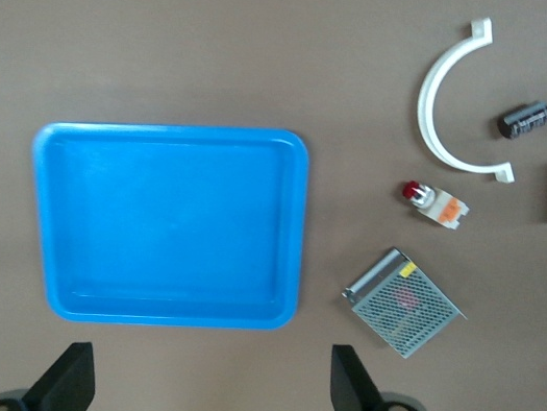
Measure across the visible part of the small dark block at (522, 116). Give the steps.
Actual size ≈ 3.2 cm
Edge pixels: (519, 108), (529, 132)
Size in pixels = √((529 − 519)² + (132 − 108)²) = 26 px
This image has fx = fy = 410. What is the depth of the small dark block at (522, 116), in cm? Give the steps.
Distance from the camera = focal length × actual size ÷ size in pixels = 410 × 3.2 ÷ 26 = 50.5 cm
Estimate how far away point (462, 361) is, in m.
0.59
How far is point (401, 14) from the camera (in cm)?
47.5
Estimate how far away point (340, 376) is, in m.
0.14
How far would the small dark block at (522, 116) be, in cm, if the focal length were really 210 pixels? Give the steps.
Distance from the camera = focal length × actual size ÷ size in pixels = 210 × 3.2 ÷ 26 = 25.8 cm
